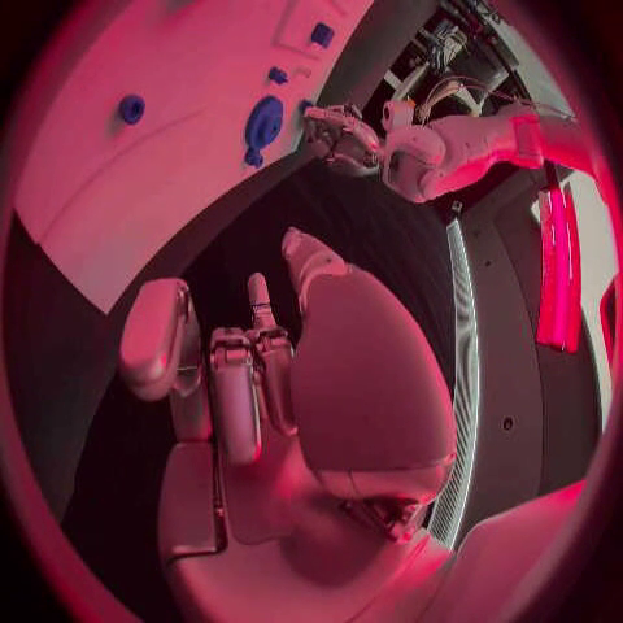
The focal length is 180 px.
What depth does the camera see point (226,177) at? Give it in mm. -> 191 millimeters.
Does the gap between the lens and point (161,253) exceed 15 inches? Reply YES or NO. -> NO.
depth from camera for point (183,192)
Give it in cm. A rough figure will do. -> 14 centimeters.
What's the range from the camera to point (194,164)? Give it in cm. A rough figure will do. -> 13 centimeters.
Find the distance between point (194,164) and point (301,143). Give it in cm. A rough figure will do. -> 29 centimeters.
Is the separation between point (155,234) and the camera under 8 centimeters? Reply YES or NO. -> NO.
